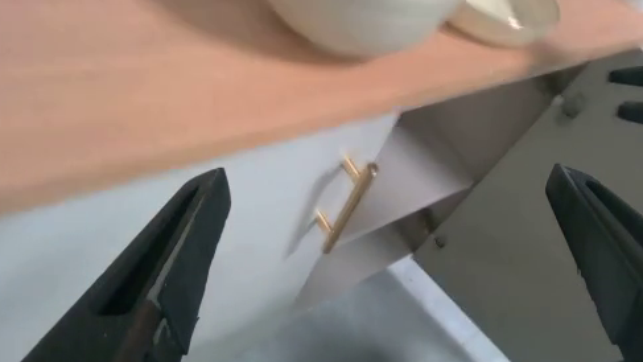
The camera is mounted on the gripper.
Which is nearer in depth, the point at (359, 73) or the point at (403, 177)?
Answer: the point at (359, 73)
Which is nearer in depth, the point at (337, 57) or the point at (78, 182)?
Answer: the point at (78, 182)
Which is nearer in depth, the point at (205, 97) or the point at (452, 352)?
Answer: the point at (205, 97)
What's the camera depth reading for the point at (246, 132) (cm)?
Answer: 19.5 cm
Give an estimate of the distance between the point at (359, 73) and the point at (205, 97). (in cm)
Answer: 9.0 cm
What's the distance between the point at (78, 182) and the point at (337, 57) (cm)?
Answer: 14.9 cm
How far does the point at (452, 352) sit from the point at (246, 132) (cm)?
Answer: 100.3 cm
